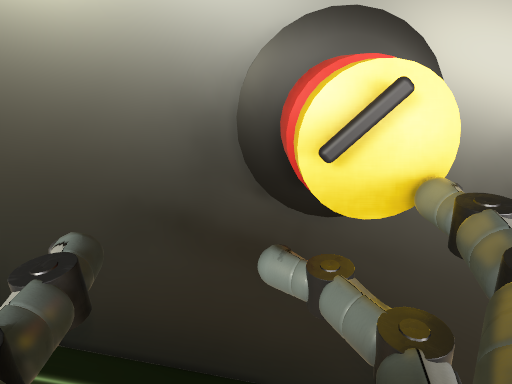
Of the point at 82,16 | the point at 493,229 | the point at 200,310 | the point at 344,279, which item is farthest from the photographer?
the point at 200,310

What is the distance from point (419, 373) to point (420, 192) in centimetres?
6.5

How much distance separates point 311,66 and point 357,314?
4.34 inches

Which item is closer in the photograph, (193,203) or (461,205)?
(461,205)

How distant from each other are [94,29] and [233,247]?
149mm

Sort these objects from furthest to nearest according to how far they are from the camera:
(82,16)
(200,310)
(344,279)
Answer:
(200,310) > (82,16) > (344,279)

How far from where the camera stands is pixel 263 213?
21.8 centimetres

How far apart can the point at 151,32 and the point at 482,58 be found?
18.2cm

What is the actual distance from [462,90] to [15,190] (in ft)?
0.894

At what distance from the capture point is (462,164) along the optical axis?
20.9 centimetres

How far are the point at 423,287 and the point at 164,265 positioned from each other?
0.599 ft

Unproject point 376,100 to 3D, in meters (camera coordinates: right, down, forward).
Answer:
(0.037, -0.028, 0.103)

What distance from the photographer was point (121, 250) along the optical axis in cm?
22.4

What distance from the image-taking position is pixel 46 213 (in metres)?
0.214

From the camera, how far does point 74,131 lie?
0.196 metres

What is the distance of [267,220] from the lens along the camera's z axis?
0.219 meters

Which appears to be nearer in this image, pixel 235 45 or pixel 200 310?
pixel 235 45

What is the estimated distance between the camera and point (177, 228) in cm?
22.0

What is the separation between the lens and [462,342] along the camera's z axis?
0.260m

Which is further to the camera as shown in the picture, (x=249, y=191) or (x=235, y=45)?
(x=249, y=191)

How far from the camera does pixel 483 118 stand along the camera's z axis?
0.655 feet

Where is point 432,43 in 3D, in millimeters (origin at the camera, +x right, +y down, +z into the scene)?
(96, -81, 185)

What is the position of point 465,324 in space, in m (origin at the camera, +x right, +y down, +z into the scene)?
(0.157, 0.099, 0.254)
